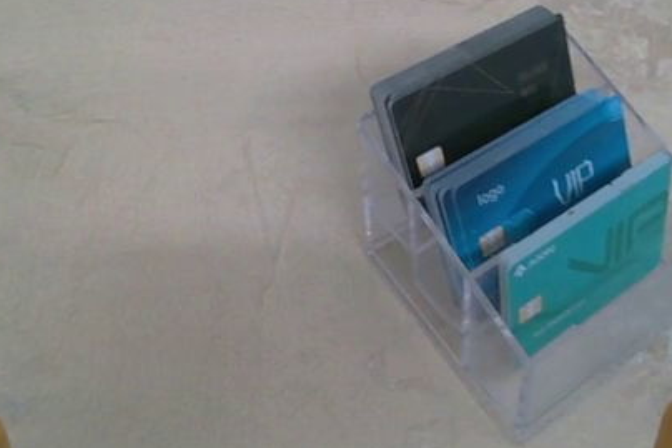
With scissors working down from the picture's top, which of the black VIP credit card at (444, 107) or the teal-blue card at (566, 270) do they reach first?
the black VIP credit card

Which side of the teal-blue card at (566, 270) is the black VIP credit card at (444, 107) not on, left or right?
right

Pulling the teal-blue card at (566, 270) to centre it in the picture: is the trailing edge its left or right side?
right

